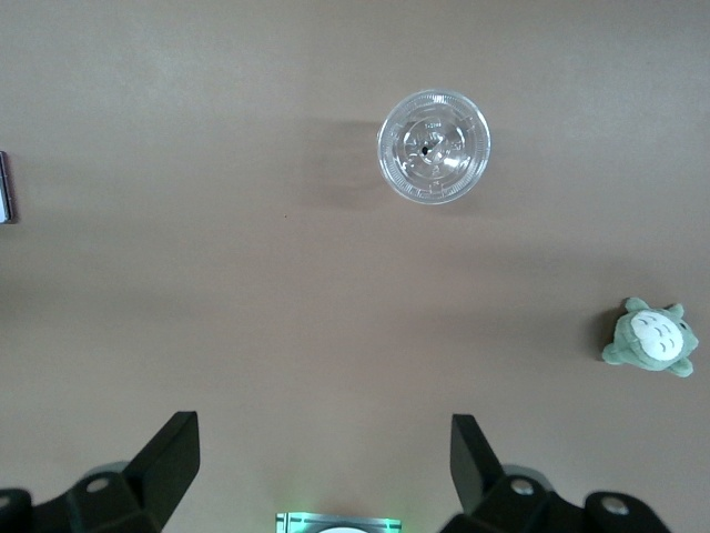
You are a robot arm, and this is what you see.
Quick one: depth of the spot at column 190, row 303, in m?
It's about 0.570 m away.

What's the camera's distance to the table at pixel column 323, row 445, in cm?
It's 63.1 cm away.

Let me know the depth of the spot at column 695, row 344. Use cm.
About 54.9 cm from the camera.

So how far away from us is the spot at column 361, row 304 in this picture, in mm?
570 mm or so.

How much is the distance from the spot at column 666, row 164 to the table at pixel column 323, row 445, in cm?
My estimate is 58.8 cm.

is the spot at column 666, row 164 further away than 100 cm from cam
No.

